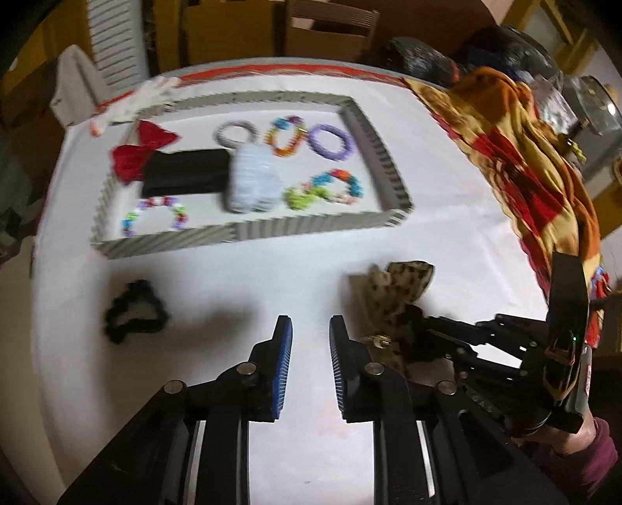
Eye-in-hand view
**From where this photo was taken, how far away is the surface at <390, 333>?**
The surface at <390, 333> is at a depth of 19.1cm.

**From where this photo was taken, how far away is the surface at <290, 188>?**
The surface at <290, 188> is at a depth of 26.0cm.

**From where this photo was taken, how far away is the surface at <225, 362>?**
The surface at <225, 362> is at a depth of 17.6cm.

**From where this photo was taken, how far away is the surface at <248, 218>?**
The surface at <248, 218> is at a depth of 23.6cm.

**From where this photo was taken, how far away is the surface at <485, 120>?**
The surface at <485, 120> is at a depth of 44.6cm.

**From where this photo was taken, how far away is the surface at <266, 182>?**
The surface at <266, 182> is at a depth of 21.6cm.

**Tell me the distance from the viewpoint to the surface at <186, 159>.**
Judging by eye, the surface at <186, 159> is 21.5cm from the camera.

